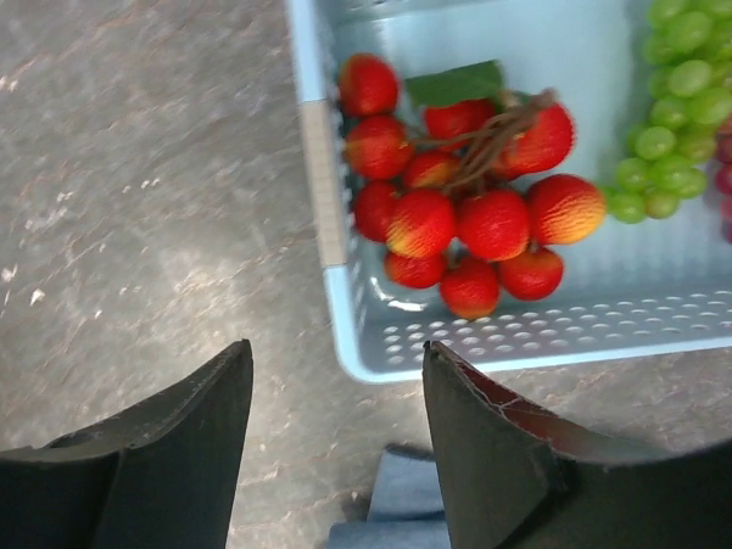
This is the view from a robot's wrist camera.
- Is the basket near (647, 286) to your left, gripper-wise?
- No.
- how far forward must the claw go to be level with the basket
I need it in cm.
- 11.8 cm.
